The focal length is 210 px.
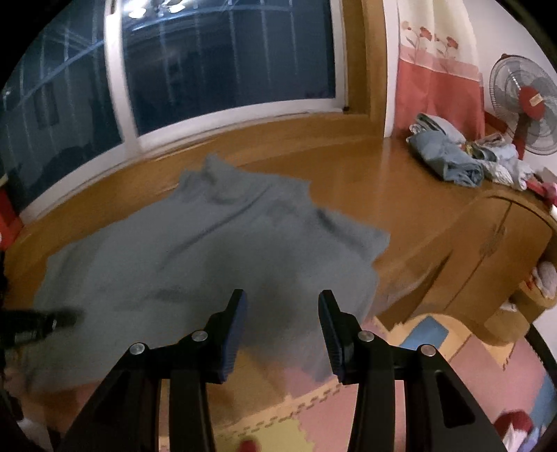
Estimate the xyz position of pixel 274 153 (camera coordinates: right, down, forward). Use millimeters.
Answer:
(-15, -214, 528)

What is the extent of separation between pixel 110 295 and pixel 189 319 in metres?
0.161

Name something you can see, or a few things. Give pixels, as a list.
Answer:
- dark window (226, 59)
- garment (195, 257)
- wooden cabinet (494, 250)
- standing fan (529, 104)

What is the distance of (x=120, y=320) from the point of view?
0.225 m

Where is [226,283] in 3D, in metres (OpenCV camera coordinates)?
(-0.070, 0.061, 0.269)

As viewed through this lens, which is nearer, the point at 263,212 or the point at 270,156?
the point at 263,212

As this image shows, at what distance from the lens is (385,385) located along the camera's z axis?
1.84 inches

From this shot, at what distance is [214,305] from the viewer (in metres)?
0.247

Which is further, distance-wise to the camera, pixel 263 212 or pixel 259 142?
pixel 259 142

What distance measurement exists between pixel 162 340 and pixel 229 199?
263 millimetres

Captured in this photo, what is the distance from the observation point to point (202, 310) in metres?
0.243

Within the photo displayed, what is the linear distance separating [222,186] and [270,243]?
0.169 m

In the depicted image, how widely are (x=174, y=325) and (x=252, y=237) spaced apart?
0.560 ft

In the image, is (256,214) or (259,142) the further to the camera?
(259,142)

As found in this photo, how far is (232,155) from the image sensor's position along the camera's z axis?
48.3 centimetres

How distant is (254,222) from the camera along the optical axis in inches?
13.48

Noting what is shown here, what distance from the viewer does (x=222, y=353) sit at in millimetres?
69

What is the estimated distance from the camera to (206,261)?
11.52 inches
